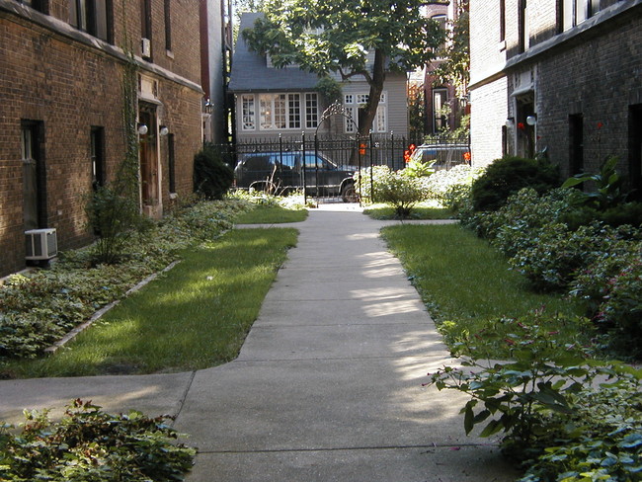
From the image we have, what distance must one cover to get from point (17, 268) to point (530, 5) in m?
12.9

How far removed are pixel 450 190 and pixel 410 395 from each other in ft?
56.8

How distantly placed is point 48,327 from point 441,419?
13.7 ft

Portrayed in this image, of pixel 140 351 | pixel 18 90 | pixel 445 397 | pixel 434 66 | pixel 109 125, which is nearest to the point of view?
pixel 445 397

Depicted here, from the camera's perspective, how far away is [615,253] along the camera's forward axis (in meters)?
8.44

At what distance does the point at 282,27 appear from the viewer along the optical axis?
39.0 meters

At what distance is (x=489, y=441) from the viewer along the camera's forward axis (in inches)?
202

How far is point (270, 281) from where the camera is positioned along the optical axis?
37.0 feet

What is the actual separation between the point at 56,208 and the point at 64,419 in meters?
8.22

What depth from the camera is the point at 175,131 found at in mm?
21906

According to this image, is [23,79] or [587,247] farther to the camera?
[23,79]

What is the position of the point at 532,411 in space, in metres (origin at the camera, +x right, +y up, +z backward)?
(1.31, -1.05, -5.06)

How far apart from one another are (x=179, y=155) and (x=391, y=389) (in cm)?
1707

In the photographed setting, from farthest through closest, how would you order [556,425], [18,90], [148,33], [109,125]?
[148,33] > [109,125] > [18,90] > [556,425]

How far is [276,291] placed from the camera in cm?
1069

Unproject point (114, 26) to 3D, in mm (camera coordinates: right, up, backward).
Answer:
(-4081, 4236, -16141)

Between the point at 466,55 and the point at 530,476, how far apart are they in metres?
35.5

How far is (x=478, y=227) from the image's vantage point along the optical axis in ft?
49.6

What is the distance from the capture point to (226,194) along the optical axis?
26.2m

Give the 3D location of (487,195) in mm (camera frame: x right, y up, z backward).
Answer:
(3279, 905, -16125)

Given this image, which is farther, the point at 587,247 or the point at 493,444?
the point at 587,247

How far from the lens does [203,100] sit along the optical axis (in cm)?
3684

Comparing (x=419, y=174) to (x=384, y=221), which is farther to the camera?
(x=419, y=174)
